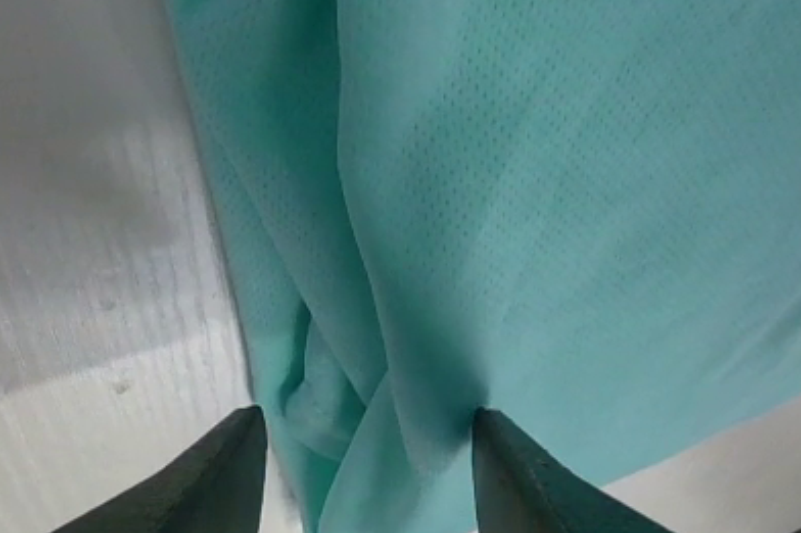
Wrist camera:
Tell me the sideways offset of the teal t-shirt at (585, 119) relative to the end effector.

Right by 3.2 cm

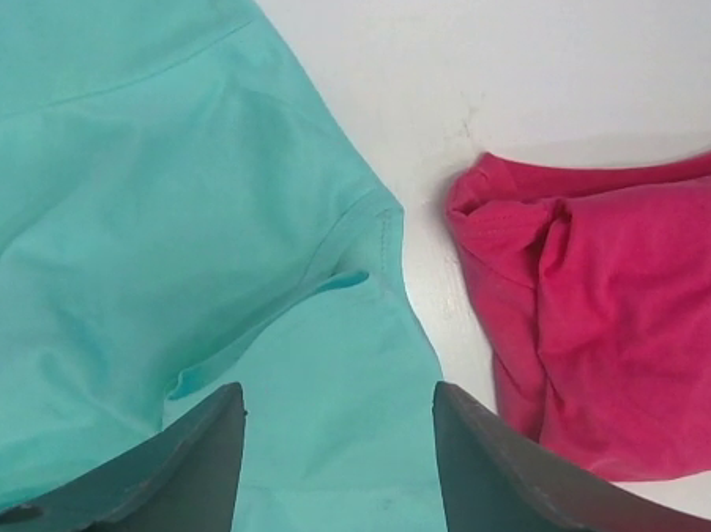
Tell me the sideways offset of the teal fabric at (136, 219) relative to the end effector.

Left by 11.5 cm

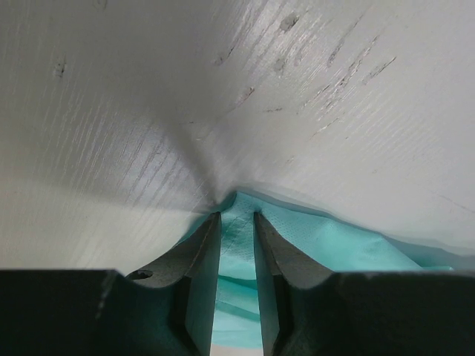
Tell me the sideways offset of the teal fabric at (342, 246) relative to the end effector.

Right by 7.2 cm

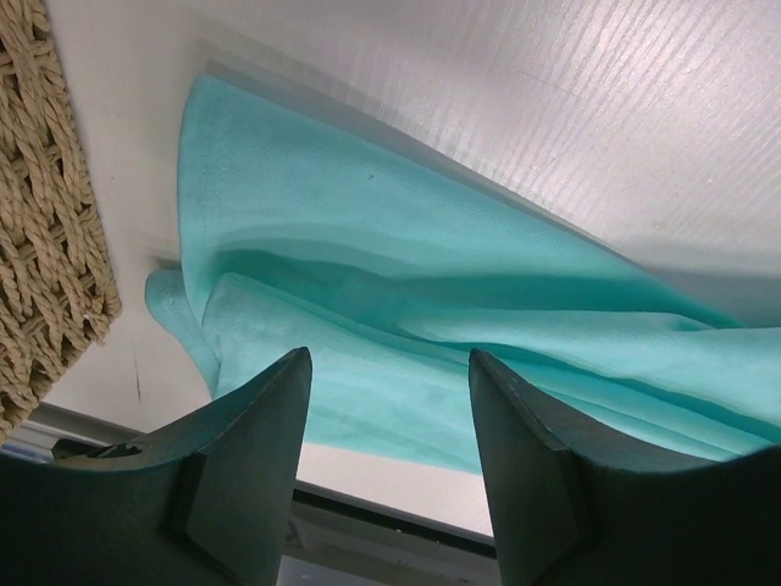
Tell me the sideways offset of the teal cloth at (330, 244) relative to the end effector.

Left by 2.2 cm

